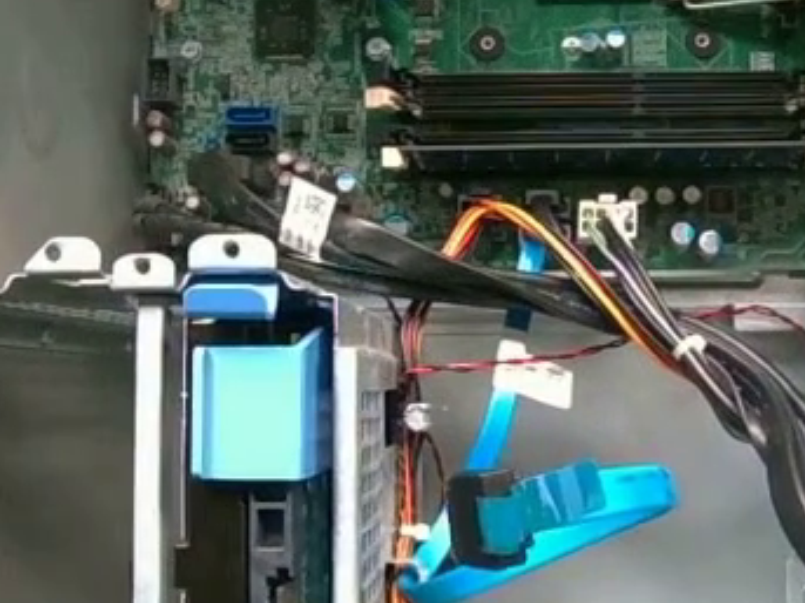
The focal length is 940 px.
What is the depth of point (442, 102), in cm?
31.7
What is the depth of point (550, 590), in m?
0.336
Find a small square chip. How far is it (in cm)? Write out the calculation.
Position in the image: (285, 19)
Endpoints: (254, 28), (315, 28)
Size in the image = 315 − 254 = 61 px
Actual size ≈ 2.2 cm
Distance = focal length × actual size ÷ size in the image = 940 × 2.2 ÷ 61 = 33.9 cm
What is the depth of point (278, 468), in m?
0.182
